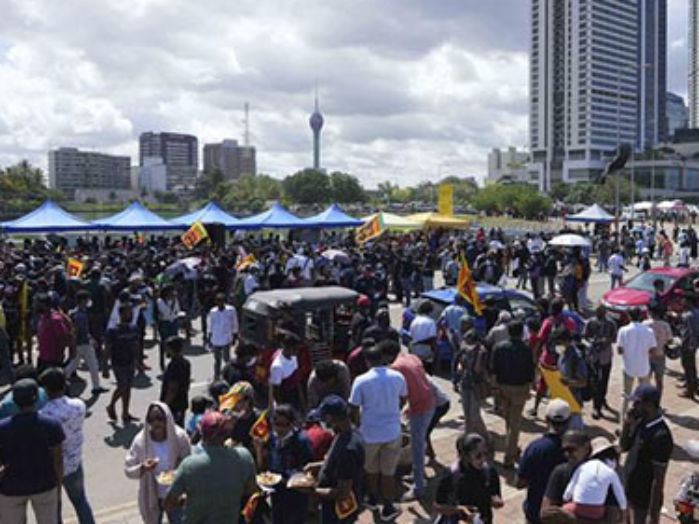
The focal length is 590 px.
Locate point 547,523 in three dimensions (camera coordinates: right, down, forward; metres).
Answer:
(1.35, 1.75, 3.90)

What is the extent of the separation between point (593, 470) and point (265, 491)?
2463 millimetres

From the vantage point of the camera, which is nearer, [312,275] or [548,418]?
[548,418]

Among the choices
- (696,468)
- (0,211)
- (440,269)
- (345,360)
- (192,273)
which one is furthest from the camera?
(0,211)

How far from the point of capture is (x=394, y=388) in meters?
5.80

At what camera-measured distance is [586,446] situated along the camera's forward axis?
3.86 m

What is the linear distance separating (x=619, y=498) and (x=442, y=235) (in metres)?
26.6

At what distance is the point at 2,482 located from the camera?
199 inches

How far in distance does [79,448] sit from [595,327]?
6.75m

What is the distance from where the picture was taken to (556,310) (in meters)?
8.48

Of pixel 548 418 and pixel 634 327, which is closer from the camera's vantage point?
pixel 548 418

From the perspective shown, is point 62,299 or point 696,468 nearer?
point 696,468

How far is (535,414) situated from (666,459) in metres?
4.44

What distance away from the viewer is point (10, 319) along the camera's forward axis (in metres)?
12.4

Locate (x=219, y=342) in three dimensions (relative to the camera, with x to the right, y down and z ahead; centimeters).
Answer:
(-215, 136, 1060)

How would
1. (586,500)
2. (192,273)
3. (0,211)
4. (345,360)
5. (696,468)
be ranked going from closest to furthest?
(586,500) → (696,468) → (345,360) → (192,273) → (0,211)

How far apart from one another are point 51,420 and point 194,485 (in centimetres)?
165

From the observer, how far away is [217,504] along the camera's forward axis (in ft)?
13.8

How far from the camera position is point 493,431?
833 cm

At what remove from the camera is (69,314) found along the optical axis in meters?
11.4

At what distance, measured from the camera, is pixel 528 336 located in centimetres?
947

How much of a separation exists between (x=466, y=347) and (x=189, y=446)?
12.0ft

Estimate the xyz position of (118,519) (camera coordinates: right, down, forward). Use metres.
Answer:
(-2.30, 2.62, 6.58)
